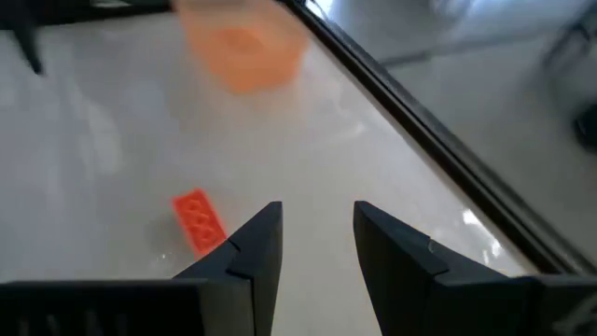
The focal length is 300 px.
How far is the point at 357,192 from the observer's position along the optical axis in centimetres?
34.0

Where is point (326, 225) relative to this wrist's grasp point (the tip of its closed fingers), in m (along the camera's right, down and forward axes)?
(0.020, 0.043, 0.201)

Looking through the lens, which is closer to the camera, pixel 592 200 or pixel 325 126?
pixel 325 126

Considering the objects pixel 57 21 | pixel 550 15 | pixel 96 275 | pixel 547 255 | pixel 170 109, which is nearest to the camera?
pixel 96 275

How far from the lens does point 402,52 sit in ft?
7.00

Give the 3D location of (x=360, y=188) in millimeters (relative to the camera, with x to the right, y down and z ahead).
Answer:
(73, 26, 345)

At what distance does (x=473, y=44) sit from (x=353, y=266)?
2.68 meters

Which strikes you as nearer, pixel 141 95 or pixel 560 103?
pixel 141 95

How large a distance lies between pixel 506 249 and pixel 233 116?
347 millimetres

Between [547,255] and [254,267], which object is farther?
[547,255]

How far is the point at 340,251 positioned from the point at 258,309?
0.24 meters

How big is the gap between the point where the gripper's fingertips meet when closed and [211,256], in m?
0.05

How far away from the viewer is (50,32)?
455 mm

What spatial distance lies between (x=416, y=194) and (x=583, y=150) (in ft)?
6.82

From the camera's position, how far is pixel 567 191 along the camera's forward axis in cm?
152.9

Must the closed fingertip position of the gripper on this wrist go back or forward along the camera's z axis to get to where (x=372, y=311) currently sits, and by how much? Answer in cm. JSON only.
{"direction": "forward", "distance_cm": 15.4}

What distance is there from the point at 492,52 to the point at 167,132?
2.70m

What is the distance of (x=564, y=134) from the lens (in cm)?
181.4

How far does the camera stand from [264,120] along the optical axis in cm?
39.2

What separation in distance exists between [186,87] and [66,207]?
0.678 ft

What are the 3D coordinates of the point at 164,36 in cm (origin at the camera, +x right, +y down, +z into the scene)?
(-21.1, -20.6, 48.3)

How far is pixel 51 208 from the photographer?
28.5cm

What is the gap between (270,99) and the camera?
1.376 feet

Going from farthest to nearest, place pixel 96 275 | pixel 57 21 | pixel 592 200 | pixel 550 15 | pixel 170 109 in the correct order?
pixel 550 15 > pixel 592 200 > pixel 57 21 > pixel 170 109 > pixel 96 275

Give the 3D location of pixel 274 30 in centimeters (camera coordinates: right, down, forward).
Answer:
(-3.4, -20.9, 46.8)

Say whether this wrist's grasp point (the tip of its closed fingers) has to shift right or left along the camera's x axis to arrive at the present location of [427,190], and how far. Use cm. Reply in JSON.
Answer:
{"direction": "right", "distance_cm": 14.4}

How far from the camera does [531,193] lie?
1.49m
